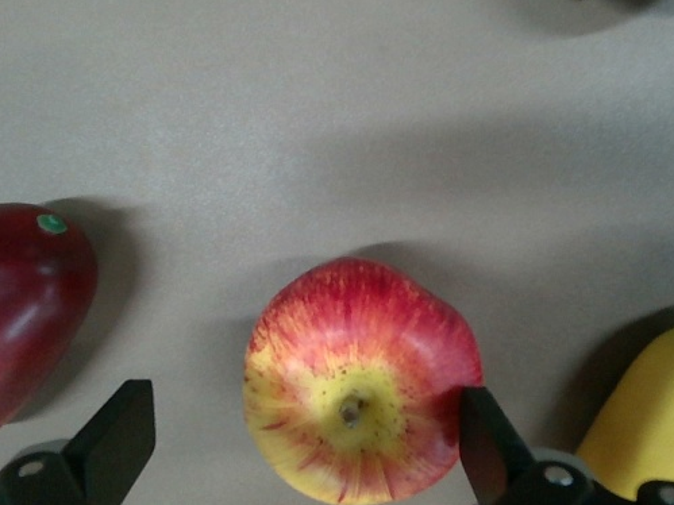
Query: From this photo, how wide is the apple at <359, 384>, in millimeters?
Result: About 64 millimeters
Query: Estimate how far from the lens the apple at <359, 384> is. (Unit: millimeters)
Result: About 145 millimeters
